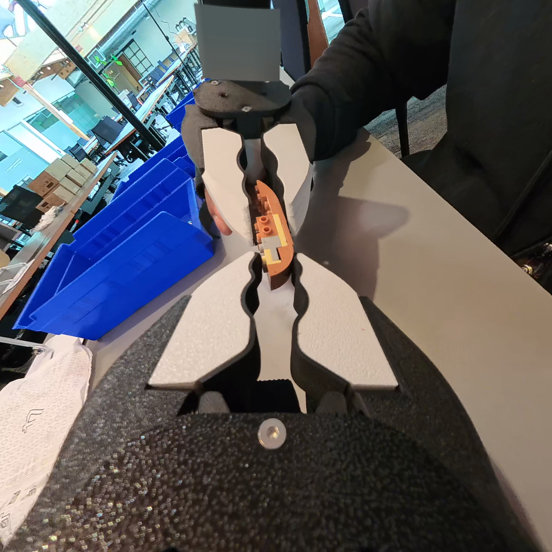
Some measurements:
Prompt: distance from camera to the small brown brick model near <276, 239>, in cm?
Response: 12.5

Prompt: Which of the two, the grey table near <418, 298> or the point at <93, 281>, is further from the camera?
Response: point at <93, 281>

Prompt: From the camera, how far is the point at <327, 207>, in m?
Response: 0.295

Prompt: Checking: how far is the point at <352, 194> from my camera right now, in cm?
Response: 28.6

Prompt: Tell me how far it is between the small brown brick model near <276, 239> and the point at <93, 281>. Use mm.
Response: 313

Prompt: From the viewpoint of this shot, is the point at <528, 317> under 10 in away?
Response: Yep.

